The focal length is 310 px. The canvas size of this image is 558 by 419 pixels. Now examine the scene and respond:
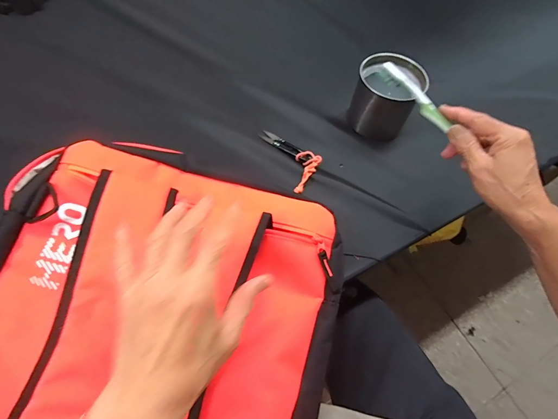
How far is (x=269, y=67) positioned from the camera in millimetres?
593

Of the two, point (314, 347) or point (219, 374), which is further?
point (314, 347)

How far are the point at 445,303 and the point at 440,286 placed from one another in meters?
0.062

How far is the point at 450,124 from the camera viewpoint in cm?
36.3

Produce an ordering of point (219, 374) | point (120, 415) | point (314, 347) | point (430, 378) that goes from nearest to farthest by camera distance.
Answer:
1. point (120, 415)
2. point (219, 374)
3. point (314, 347)
4. point (430, 378)

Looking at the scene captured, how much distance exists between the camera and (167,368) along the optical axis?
19.5 centimetres

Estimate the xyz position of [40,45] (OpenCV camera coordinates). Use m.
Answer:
(-0.457, -0.314, 0.586)

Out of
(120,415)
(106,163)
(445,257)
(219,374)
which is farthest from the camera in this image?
(445,257)

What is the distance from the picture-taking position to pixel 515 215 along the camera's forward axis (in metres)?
0.317

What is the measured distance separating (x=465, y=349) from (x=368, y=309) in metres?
0.845

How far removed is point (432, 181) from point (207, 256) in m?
0.411

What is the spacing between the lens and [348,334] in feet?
1.559

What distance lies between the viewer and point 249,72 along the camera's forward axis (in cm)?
57.7

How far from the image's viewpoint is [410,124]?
49.9 centimetres

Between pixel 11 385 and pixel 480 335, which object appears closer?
pixel 11 385

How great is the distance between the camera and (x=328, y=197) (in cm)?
46.1

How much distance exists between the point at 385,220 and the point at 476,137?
15.7 centimetres

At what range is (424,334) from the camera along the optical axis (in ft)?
3.590

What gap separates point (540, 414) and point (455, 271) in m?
0.493

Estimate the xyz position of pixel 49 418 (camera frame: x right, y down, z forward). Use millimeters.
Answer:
(-203, 185, 271)

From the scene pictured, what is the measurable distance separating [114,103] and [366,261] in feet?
1.609

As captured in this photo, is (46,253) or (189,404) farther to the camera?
(46,253)

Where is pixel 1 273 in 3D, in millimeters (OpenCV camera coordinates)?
(-305, 71, 336)
